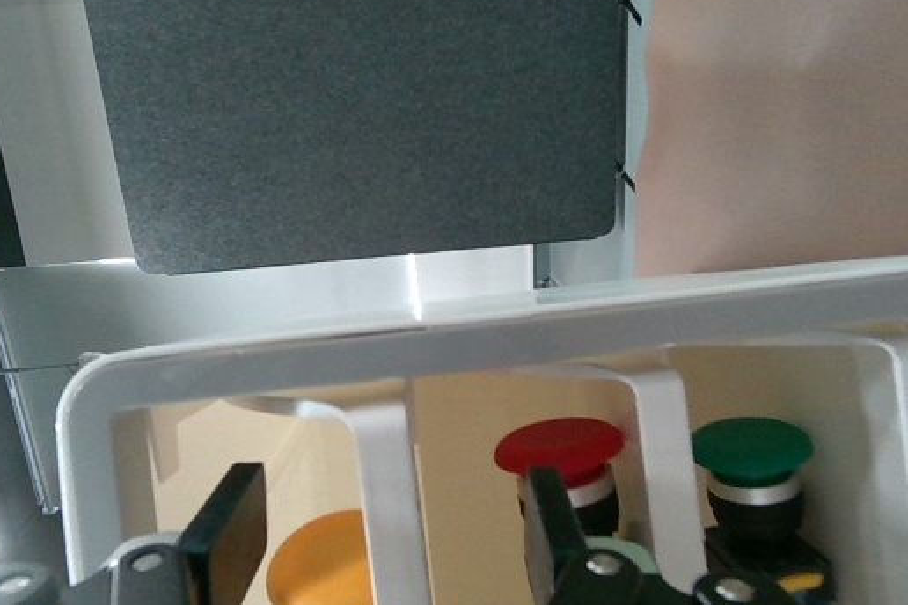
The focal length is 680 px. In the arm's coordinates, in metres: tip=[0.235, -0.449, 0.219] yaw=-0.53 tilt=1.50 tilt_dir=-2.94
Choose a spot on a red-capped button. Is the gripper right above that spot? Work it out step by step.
Red-capped button: pixel (572, 444)
Where the gripper would land: (648, 491)
Gap right in the image ~ -0.024 m
Gap up in the image ~ -0.019 m (as if seen from straight overhead; perspective puts the point's pixel above the landing spot)
Image right, in the arm's axes = (cos(yaw), sin(yaw)) = (cos(-0.53), sin(-0.53)) = (0.863, -0.506)
Image up, in the arm's axes = (-sin(yaw), cos(yaw)) = (0.506, 0.863)
Move = gap right * image right + gap up * image up = -0.024 * (0.863, -0.506) + (-0.019) * (0.506, 0.863) = (-0.030, -0.004) m
Target = tip + move = (0.235, -0.449) + (-0.030, -0.004) = (0.205, -0.453) m
Length of the move = sqrt((-0.030)**2 + (-0.004)**2) = 0.030 m
Lined up (within 0.02 m)? 0.030 >= 0.02, so no
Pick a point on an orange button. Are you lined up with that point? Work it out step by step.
Orange button: pixel (317, 581)
Where the gripper would land: (648, 491)
Gap right in the image ~ 0.007 m (as if seen from straight overhead; perspective puts the point's pixel left of the landing spot)
Gap up in the image ~ -0.016 m
Image right, in the arm's axes = (cos(yaw), sin(yaw)) = (cos(-0.53), sin(-0.53)) = (0.863, -0.506)
Image up, in the arm's axes = (-sin(yaw), cos(yaw)) = (0.506, 0.863)
Move = gap right * image right + gap up * image up = 0.007 * (0.863, -0.506) + (-0.016) * (0.506, 0.863) = (-0.002, -0.017) m
Target = tip + move = (0.235, -0.449) + (-0.002, -0.017) = (0.233, -0.466) m
Length of the move = sqrt((-0.002)**2 + (-0.017)**2) = 0.017 m
Lined up (within 0.02 m)? 0.017 < 0.02, so yes
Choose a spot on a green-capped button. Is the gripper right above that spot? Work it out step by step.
Green-capped button: pixel (748, 449)
Where the gripper would land: (648, 491)
Gap right in the image ~ -0.029 m (as if seen from straight overhead; perspective puts the point's pixel right of the landing spot)
Gap up in the image ~ -0.044 m (as if seen from straight overhead; perspective puts the point's pixel above the landing spot)
Image right, in the arm's axes = (cos(yaw), sin(yaw)) = (cos(-0.53), sin(-0.53)) = (0.863, -0.506)
Image up, in the arm's axes = (-sin(yaw), cos(yaw)) = (0.506, 0.863)
Move = gap right * image right + gap up * image up = -0.029 * (0.863, -0.506) + (-0.044) * (0.506, 0.863) = (-0.047, -0.023) m
Target = tip + move = (0.235, -0.449) + (-0.047, -0.023) = (0.188, -0.472) m
Length of the move = sqrt((-0.047)**2 + (-0.023)**2) = 0.052 m
Lined up (within 0.02 m)? 0.052 >= 0.02, so no
